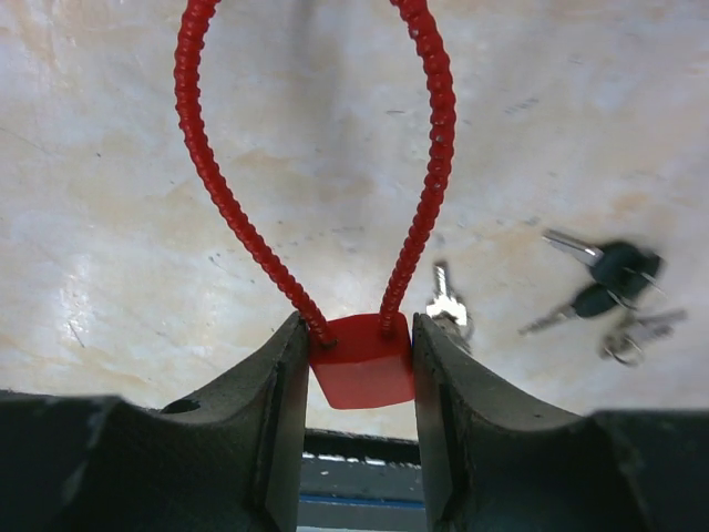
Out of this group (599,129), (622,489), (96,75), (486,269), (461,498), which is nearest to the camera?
(622,489)

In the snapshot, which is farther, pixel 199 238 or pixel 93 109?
pixel 199 238

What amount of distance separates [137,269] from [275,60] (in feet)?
0.364

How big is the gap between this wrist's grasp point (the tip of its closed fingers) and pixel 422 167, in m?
0.065

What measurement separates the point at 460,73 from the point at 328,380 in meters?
0.113

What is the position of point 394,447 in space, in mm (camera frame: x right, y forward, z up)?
(25, 316, -132)

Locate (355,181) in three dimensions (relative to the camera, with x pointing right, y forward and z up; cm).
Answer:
(-0.2, 17.0, 3.4)

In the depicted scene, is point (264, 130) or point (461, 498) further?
point (264, 130)

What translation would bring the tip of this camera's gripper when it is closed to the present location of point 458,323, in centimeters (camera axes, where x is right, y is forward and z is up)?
(4.9, 7.3, -1.0)

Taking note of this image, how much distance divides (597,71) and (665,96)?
0.030 meters

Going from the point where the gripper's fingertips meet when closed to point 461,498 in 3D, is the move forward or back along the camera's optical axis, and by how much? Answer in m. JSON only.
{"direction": "back", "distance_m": 0.080}

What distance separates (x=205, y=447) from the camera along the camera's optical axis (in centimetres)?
4.8

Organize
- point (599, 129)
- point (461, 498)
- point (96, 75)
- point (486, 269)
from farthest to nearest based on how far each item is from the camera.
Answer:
point (486, 269), point (599, 129), point (96, 75), point (461, 498)

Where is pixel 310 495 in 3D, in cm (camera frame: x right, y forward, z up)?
(-4.0, 34.5, -18.4)

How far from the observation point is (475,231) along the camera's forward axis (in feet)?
0.623

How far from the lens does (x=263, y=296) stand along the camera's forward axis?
0.206 m

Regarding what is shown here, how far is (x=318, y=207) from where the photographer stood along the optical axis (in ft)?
0.579

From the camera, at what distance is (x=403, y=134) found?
15.9 cm

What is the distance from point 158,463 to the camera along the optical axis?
1.72 inches

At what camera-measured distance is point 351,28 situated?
135 mm

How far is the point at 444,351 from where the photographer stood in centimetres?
10.4

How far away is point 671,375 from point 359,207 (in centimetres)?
24.3

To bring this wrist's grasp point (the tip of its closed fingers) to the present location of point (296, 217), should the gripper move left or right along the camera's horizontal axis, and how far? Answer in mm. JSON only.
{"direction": "left", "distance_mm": 27}

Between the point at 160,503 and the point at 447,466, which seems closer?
the point at 160,503

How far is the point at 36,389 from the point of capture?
0.789 ft

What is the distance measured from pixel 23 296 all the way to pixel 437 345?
0.638 ft

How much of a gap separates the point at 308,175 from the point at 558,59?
0.097 m
